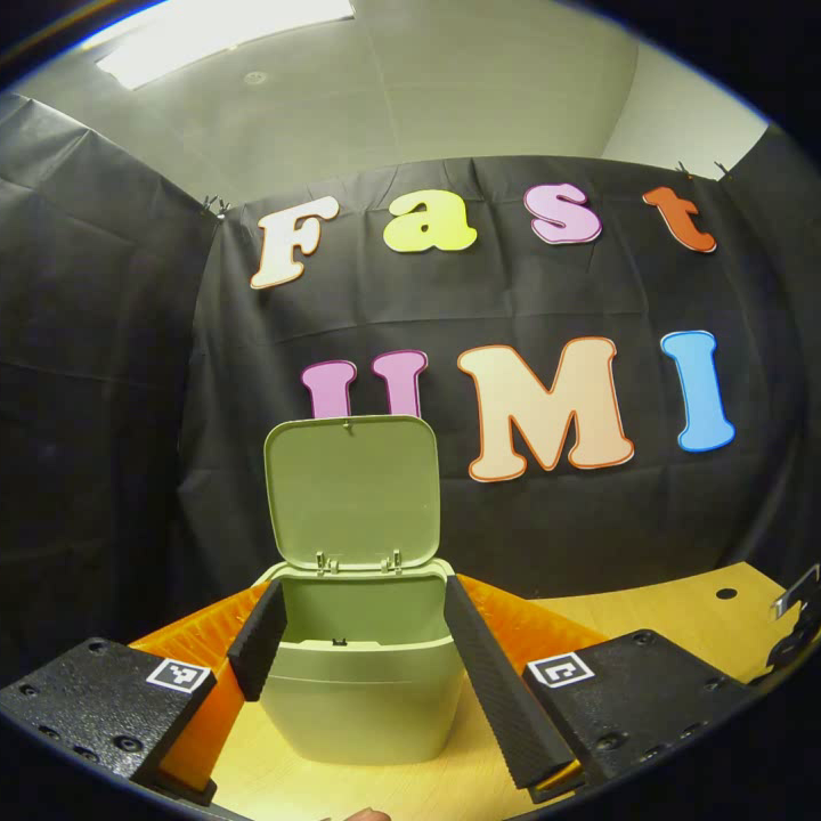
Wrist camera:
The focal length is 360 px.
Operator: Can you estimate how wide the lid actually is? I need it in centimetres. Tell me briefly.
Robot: Best guess: 18.6 centimeters.
